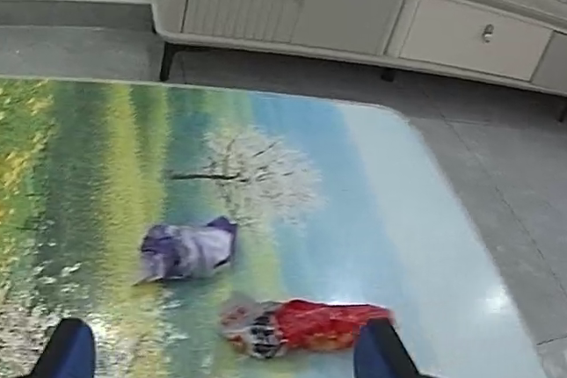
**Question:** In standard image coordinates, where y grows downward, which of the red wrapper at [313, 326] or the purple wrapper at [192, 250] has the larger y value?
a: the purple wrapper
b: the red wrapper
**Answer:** b

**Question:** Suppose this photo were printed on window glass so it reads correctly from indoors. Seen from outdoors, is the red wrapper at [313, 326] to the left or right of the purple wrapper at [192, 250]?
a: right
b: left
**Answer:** b

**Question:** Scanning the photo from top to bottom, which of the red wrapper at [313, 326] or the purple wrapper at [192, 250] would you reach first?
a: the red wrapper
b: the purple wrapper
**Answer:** b

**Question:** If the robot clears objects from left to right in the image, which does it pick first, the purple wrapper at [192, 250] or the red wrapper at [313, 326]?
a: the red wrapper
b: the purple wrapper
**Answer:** b

